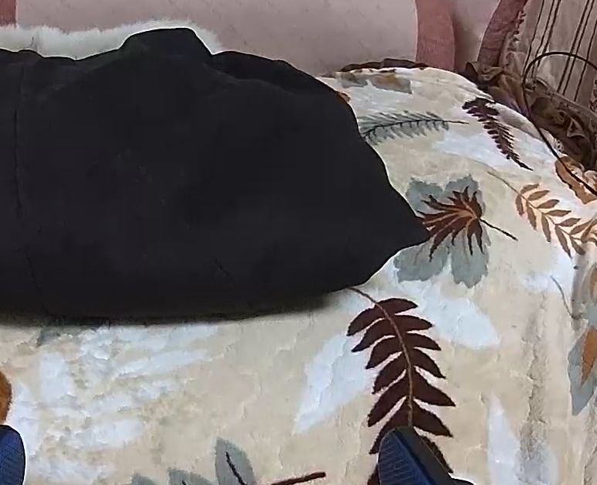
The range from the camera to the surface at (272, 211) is 24.3cm.
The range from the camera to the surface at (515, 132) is 63.7cm.
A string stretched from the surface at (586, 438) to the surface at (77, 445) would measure 26.6cm.
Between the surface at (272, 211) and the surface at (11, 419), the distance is 16.3cm.
